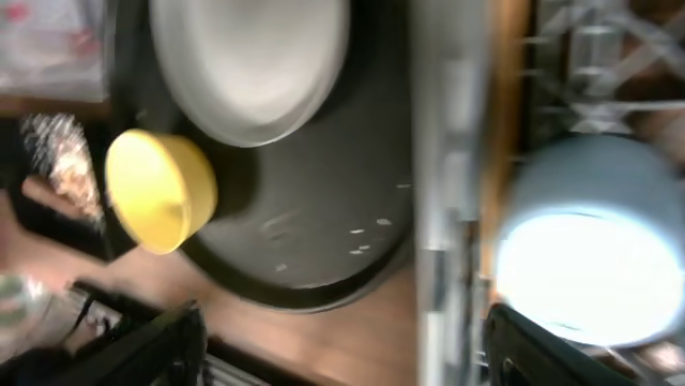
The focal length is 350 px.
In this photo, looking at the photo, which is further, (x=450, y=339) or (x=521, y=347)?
(x=450, y=339)

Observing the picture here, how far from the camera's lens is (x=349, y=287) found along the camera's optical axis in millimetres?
289

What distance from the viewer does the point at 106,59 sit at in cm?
36.3

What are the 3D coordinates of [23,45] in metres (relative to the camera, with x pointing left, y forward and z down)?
(0.350, 0.382, -0.162)

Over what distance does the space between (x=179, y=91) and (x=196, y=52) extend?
0.04m

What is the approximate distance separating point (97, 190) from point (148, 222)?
85 millimetres

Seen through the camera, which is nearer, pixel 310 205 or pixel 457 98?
pixel 457 98

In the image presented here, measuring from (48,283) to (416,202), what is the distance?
2.577ft

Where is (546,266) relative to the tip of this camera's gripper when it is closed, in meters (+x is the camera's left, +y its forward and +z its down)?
(-0.076, 0.031, -0.008)

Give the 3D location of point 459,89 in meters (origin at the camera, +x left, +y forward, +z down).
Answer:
(-0.052, 0.151, -0.045)

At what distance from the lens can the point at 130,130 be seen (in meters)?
0.39

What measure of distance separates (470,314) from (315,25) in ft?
0.74

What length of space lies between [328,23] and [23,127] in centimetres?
55.3

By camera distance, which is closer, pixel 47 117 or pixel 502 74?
pixel 502 74

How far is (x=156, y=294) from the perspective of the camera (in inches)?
18.93

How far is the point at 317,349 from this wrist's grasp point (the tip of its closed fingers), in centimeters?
28.7

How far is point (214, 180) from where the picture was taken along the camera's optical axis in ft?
1.14

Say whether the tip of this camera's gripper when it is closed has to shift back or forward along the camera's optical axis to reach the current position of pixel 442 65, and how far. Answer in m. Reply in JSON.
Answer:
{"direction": "forward", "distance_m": 0.034}

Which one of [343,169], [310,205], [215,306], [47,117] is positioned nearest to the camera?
[343,169]

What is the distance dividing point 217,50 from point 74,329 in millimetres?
536

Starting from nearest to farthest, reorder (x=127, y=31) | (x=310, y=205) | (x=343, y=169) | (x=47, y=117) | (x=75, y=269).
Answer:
(x=343, y=169) < (x=310, y=205) < (x=127, y=31) < (x=47, y=117) < (x=75, y=269)

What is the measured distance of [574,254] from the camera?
12.0cm

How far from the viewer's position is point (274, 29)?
0.27 metres

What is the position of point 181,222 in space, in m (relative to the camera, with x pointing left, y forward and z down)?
(0.177, 0.389, 0.034)

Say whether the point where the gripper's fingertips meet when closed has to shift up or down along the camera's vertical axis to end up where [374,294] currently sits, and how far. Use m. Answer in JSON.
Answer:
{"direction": "down", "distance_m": 0.053}

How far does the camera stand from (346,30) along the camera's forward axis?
241mm

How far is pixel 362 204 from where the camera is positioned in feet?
0.90
